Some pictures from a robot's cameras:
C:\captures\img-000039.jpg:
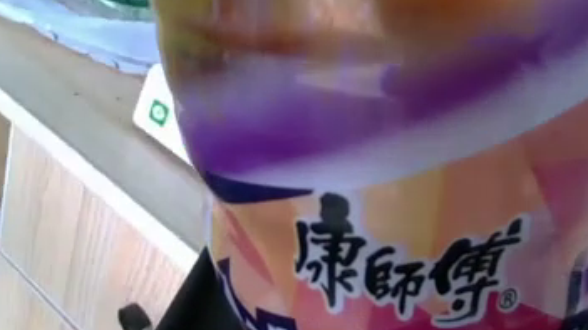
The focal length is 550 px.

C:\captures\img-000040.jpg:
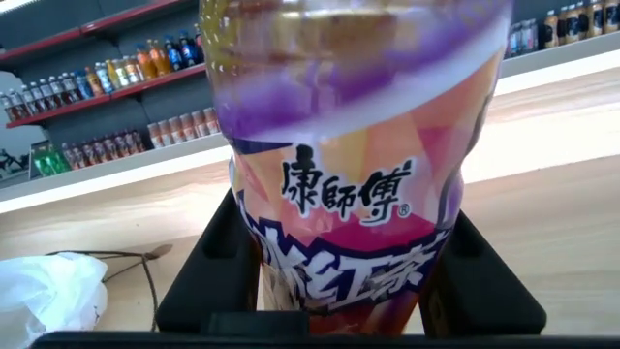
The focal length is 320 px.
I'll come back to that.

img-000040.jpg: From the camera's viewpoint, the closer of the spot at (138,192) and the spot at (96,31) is the spot at (138,192).
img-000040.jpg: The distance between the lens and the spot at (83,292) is 40.9 centimeters.
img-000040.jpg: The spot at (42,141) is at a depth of 220.6 centimeters.
